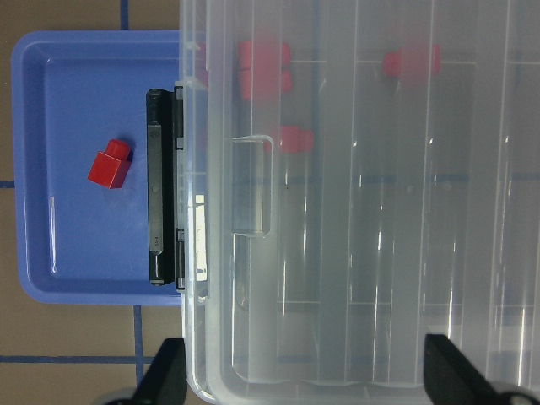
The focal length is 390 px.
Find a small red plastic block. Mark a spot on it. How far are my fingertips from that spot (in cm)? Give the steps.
Where the fingertips would meet: pixel (302, 344), depth ≈ 16.0 cm
Small red plastic block: pixel (111, 164), depth ≈ 46.7 cm
Ahead = object depth - fingertip depth = 46.7 - 16.0 = 30.7 cm
Right of the fingertips ≈ -20.4 cm
Down from the fingertips ≈ -10.4 cm
Total distance = sqrt(ahead^2 + right^2 + down^2) = sqrt(30.7^2 + (-20.4)^2 + (-10.4)^2) = 38.3 cm
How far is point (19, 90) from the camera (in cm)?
46.9
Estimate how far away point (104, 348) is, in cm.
51.8
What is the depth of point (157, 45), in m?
0.465
